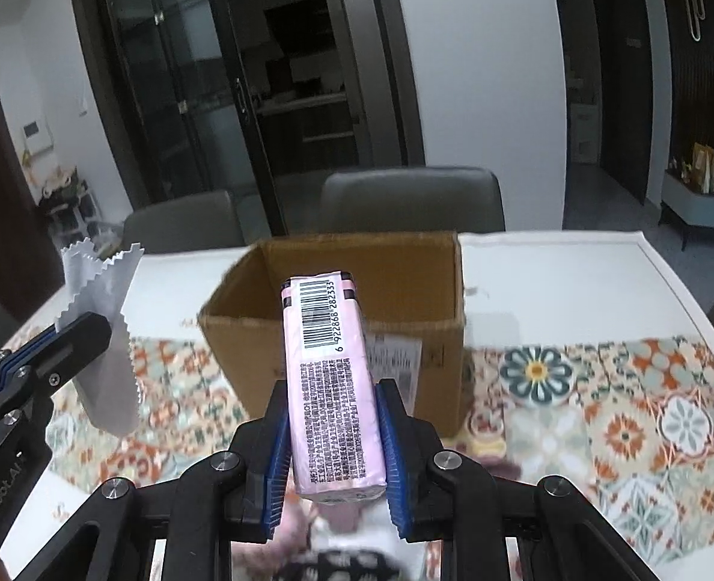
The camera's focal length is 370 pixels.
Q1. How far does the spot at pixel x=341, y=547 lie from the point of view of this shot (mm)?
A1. 261mm

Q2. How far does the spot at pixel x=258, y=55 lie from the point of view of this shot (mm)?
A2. 3036mm

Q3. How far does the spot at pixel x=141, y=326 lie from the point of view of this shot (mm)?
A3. 588mm

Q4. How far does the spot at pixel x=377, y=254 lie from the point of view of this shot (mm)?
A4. 392mm

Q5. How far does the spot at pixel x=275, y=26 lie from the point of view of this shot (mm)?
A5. 2798mm

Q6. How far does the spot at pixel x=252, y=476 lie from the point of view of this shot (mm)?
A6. 72mm

